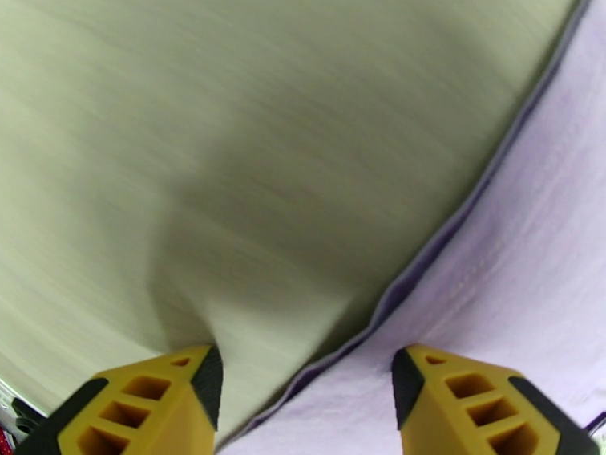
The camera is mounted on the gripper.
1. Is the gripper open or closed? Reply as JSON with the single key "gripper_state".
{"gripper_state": "open"}
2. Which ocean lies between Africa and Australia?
The Indian Ocean lies between Africa and Australia.
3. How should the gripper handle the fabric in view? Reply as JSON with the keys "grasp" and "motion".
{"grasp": "pinch the edge of the fabric between the fingertips", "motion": "lift slowly and smoothly so it doesn't bunch up or slip"}
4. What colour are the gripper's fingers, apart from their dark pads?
Yellow
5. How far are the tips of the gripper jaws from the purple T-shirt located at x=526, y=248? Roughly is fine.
Estimated at 72 mm.
